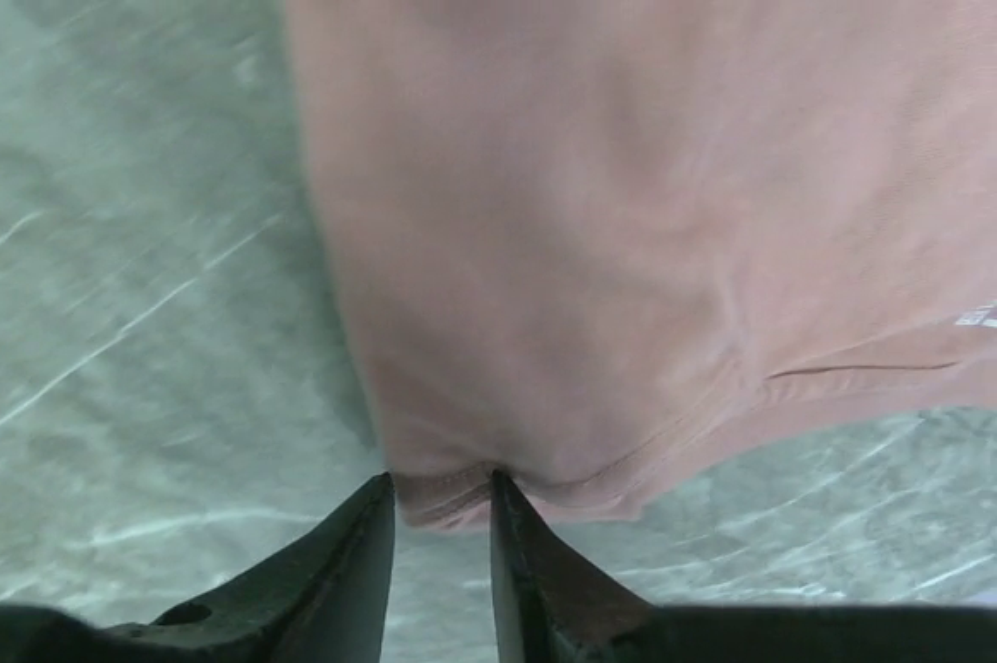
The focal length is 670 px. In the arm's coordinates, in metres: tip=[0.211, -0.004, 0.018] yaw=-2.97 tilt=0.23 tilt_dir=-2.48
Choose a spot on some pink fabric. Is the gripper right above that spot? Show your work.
Pink fabric: pixel (645, 240)
Where the gripper would land: (433, 463)
Error right in the picture: about 0.040 m
Error up in the picture: about 0.056 m
Picture right, in the arm's axes = (cos(yaw), sin(yaw)) = (cos(-2.97), sin(-2.97)) = (-0.985, -0.171)
Picture up, in the arm's axes = (-sin(yaw), cos(yaw)) = (0.171, -0.985)
Move = error right * picture right + error up * picture up = 0.040 * (-0.985, -0.171) + 0.056 * (0.171, -0.985) = (-0.030, -0.062) m
Target = tip + move = (0.211, -0.004) + (-0.030, -0.062) = (0.181, -0.066) m
Length of the move = sqrt((-0.030)^2 + (-0.062)^2) = 0.069 m
Lined up (within 0.02 m)? 0.069 >= 0.02, so no
